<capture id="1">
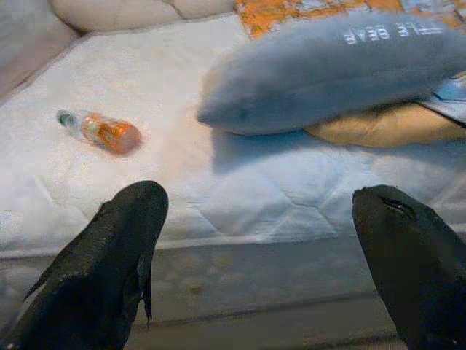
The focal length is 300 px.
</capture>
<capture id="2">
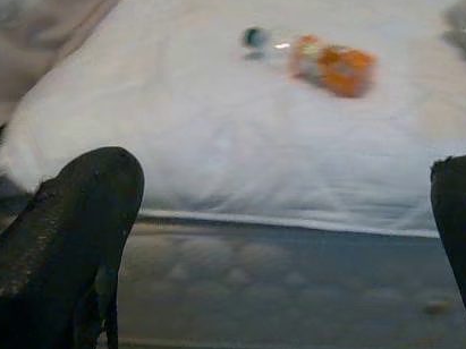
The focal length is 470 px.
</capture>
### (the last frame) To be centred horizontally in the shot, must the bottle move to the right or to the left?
left

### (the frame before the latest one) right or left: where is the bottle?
left

